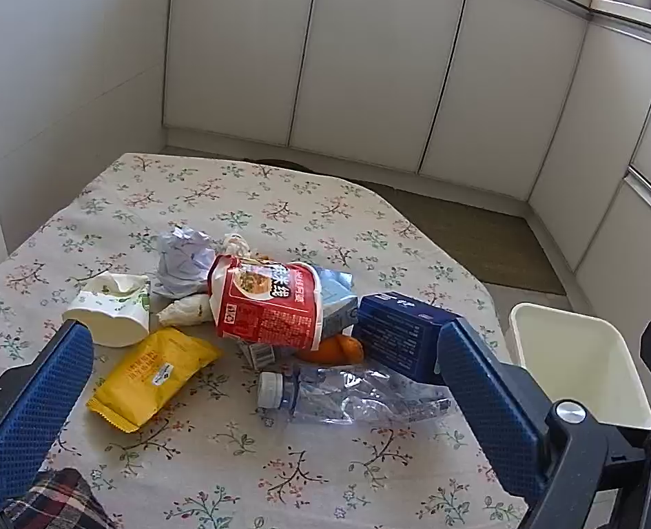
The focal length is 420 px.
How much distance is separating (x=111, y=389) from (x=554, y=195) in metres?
1.230

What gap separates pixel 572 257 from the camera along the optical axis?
1.013 metres

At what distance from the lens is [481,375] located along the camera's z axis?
94 millimetres

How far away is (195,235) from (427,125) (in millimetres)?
927

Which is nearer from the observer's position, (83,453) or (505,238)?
(83,453)

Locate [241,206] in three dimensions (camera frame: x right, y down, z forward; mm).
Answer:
(-119, -81, 594)

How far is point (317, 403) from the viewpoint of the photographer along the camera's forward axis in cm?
36.1

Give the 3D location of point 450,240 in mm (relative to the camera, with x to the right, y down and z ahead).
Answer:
(352, -60, 1163)

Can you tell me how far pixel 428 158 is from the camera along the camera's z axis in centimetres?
122.5

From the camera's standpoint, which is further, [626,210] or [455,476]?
[626,210]

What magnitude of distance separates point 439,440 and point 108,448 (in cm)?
29.3

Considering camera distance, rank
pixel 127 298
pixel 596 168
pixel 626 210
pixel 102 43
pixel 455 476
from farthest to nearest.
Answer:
pixel 596 168 > pixel 626 210 > pixel 102 43 > pixel 127 298 > pixel 455 476

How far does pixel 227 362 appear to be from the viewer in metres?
0.396

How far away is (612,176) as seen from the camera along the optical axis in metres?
0.861

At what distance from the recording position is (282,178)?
0.681m

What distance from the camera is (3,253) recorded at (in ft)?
1.381

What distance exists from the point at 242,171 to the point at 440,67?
0.716m

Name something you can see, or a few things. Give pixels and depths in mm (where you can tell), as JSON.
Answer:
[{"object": "white bin", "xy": [579, 370], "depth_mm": 590}, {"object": "yellow packet", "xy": [151, 377], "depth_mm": 345}, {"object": "red noodle packet", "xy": [269, 302], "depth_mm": 356}, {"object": "floral cloth", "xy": [241, 481], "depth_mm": 306}, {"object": "crushed clear bottle", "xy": [351, 395]}, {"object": "dark blue box", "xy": [406, 329], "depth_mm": 377}]
